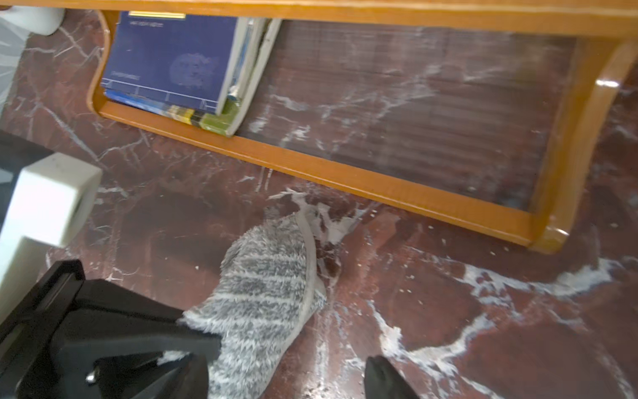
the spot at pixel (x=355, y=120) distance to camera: 11 in
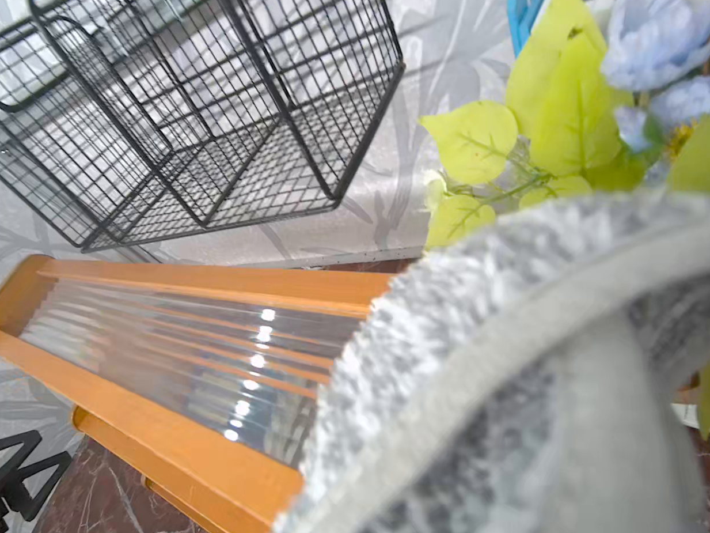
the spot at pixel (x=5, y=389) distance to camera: 27 in
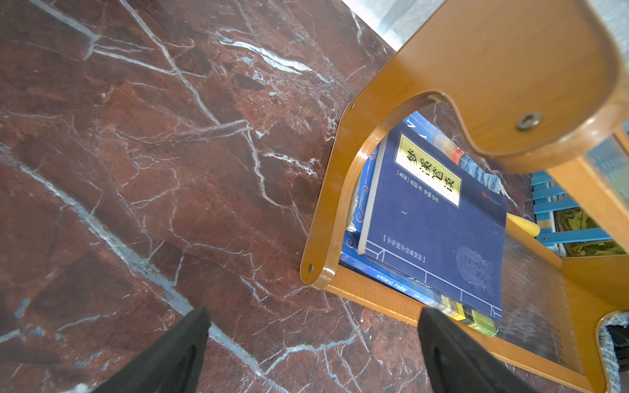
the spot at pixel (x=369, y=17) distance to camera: 15 in
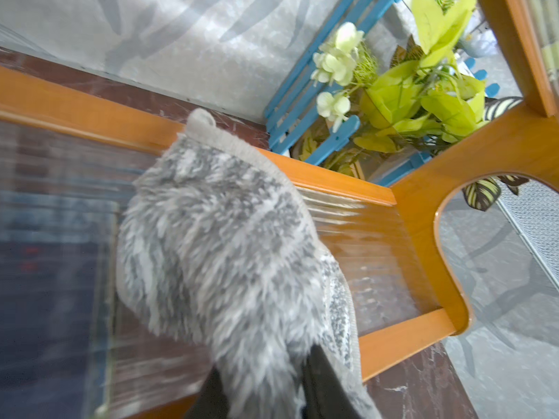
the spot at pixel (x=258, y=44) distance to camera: 15 in
